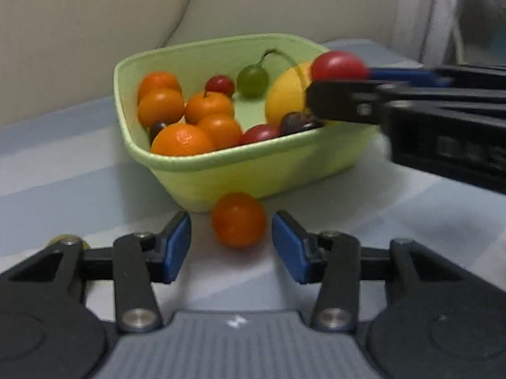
Input: How broad is the orange tomato seen at column 239, row 222? Measure in cm. Digits only.
Output: 2.5
Input: Estimate how far from the lens the red fruit seen at column 331, row 64 is. Measure in cm. Digits only.
Output: 15.3
Input: Which is nearer in depth, the green fruit seen at column 251, row 82 or the light green basket?
Output: light green basket
Input: How far is the orange tomato seen at column 239, row 222 to the light green basket seen at column 264, row 169? Measure in cm. Digits only.
Output: 3.0
Input: Estimate the real-world distance between the green fruit seen at column 251, row 82 and the red fruit seen at column 331, row 64. Measure in cm. Digits only.
Output: 13.6
